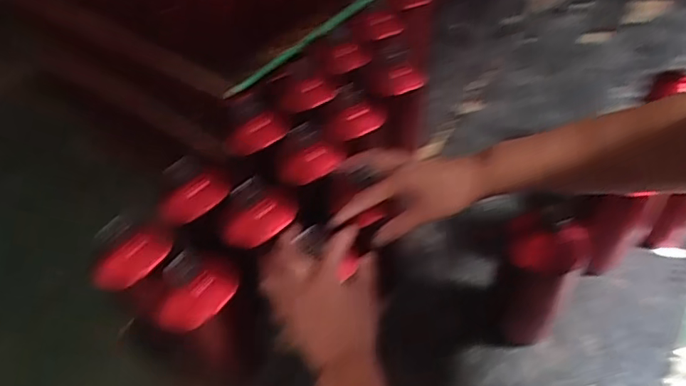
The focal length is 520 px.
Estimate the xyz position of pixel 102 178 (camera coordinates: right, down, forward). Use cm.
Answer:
(-74.4, -4.5, 162.0)

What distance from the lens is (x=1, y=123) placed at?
148.6cm

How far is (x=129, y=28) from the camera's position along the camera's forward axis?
1131mm

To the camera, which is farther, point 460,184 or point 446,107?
point 446,107

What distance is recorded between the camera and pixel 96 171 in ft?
5.26

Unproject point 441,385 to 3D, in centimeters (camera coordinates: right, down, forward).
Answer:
(11.5, 22.4, 60.8)

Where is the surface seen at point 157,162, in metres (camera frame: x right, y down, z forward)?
(-0.537, -0.090, 1.515)

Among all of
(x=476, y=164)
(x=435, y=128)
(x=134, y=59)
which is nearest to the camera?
(x=476, y=164)

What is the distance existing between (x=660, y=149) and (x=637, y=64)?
22.64 inches

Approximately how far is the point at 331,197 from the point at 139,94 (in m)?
0.87

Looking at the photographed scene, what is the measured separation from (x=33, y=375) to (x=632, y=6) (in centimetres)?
224.2

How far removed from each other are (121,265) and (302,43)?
2.240 feet

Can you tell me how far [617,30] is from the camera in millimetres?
1054

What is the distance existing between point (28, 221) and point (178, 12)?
1127 millimetres

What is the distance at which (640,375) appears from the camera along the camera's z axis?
0.59m

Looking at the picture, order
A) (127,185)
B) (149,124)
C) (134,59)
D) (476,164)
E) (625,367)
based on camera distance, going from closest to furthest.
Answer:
(476,164)
(625,367)
(134,59)
(149,124)
(127,185)

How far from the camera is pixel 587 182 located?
18.65 inches

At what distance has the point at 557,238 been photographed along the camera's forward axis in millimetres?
500

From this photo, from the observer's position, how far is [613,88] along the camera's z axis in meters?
0.91

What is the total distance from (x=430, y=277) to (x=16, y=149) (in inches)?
54.87

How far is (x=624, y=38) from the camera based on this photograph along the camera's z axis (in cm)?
102.2

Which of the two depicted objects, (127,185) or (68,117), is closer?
(68,117)
